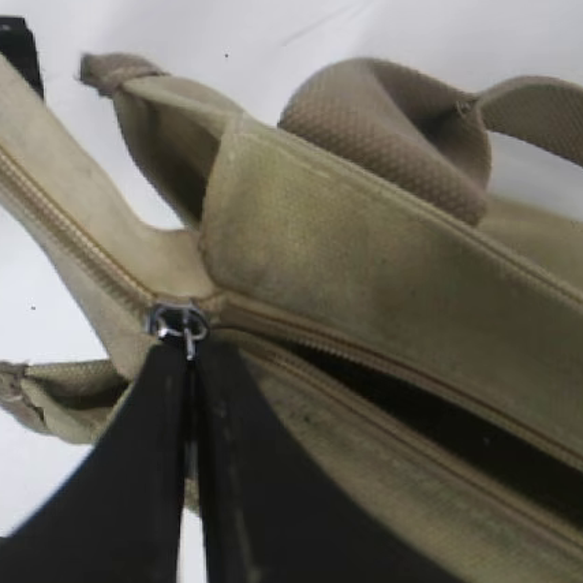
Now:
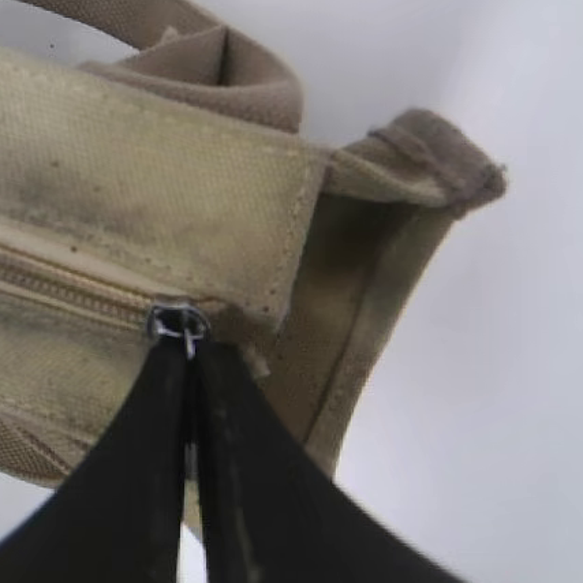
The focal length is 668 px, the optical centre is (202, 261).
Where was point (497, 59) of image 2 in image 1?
out of view
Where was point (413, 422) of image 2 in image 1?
out of view
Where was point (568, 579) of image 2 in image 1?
out of view
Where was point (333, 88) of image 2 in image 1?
out of view
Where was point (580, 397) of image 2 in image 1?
out of view
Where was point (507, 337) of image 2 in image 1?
out of view
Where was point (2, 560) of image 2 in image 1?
on the gripper
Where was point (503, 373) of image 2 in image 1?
out of view
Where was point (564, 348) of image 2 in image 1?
out of view
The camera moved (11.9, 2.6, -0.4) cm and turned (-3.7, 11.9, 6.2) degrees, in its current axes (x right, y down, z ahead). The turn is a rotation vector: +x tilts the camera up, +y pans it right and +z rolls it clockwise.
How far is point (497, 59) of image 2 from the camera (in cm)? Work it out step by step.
Same point in image 1: out of view, so can't triangulate
Depth by eye: about 28.3 cm
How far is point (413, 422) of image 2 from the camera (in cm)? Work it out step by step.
Same point in image 1: out of view, so can't triangulate
Depth by eye: about 30.7 cm
